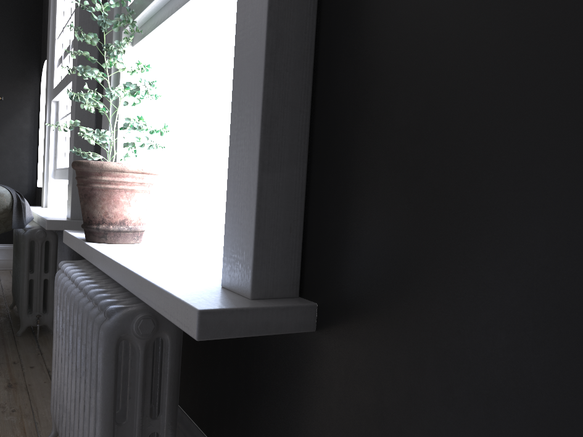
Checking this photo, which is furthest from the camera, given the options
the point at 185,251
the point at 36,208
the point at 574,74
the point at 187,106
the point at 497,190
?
the point at 36,208

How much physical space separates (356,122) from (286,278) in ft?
1.35

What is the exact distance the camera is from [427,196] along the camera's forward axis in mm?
989

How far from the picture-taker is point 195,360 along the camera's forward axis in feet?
6.43

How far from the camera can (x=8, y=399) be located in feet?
9.36

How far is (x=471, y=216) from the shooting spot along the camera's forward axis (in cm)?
90

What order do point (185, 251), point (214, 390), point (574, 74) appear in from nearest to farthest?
point (574, 74) → point (214, 390) → point (185, 251)

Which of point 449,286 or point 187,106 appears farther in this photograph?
point 187,106

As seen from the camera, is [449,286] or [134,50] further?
[134,50]

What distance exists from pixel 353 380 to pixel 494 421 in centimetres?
36

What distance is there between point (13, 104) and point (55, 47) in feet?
7.85

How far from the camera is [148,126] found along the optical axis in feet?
9.24

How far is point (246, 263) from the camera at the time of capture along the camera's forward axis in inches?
51.3

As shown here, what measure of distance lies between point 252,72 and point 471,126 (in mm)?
596

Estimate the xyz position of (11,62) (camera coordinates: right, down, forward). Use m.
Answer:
(-3.51, -1.96, 6.86)

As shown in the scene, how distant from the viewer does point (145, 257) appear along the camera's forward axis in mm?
1925

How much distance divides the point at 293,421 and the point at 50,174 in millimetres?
4423

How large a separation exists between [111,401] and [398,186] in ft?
3.43

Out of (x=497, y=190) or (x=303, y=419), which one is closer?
(x=497, y=190)

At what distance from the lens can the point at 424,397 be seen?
0.98 meters

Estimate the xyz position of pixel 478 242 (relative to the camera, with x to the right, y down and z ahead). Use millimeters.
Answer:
(302, 39, 886)

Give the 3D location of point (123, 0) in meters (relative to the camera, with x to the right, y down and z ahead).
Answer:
(-0.74, -0.97, 2.43)

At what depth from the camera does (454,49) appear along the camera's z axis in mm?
944
